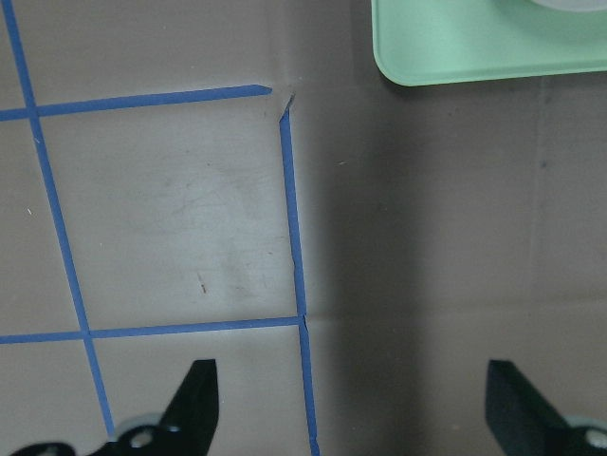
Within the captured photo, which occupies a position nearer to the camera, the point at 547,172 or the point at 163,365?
the point at 547,172

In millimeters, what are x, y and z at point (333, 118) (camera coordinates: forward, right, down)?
(413, 24, -102)

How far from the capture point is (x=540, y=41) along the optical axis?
388mm

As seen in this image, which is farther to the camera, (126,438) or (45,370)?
(45,370)

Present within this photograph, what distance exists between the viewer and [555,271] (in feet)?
1.473

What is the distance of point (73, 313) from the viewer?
0.472m

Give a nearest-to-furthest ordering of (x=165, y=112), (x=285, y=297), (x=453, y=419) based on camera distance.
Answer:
(x=165, y=112)
(x=285, y=297)
(x=453, y=419)

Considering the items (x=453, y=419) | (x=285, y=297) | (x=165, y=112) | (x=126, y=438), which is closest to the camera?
(x=126, y=438)

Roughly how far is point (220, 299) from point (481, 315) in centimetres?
27.6

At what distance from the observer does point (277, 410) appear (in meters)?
0.500

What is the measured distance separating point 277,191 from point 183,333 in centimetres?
18.9

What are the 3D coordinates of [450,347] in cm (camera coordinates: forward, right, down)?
(47.4, 15.4, 13.0)

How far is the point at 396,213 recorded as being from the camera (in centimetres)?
43.6

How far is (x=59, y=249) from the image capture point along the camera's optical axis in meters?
0.452

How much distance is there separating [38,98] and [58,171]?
0.070m

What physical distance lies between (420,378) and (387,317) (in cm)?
8.4

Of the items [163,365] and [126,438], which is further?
[163,365]

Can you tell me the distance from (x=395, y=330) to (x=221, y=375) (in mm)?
199

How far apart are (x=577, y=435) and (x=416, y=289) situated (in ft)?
1.174

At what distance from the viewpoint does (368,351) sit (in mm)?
477

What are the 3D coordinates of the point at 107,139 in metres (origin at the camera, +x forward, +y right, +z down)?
(0.421, -0.192, -0.085)

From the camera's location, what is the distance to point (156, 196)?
43.5 cm

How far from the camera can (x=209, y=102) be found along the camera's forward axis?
0.411 m
